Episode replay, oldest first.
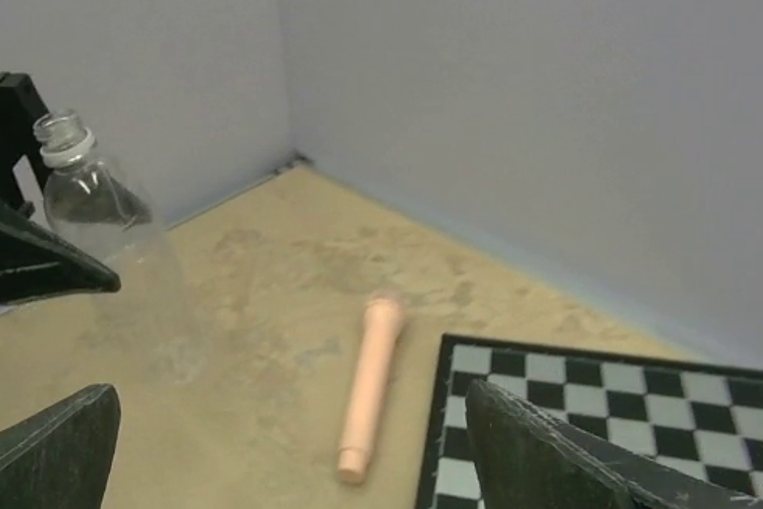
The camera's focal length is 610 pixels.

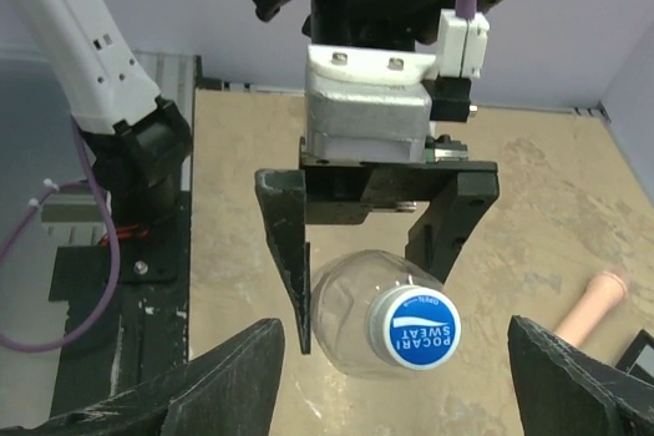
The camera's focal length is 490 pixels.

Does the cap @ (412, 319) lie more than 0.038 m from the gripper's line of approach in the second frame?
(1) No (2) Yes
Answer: 1
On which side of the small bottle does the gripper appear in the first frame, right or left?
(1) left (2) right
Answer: 2
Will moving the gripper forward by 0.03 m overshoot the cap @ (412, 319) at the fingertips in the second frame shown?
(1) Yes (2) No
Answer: 1
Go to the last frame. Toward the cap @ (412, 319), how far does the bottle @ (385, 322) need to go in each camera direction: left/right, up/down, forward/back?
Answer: Right 0.009 m, up 0.001 m and forward 0.002 m.
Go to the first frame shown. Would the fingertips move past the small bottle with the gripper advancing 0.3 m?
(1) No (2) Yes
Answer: 2
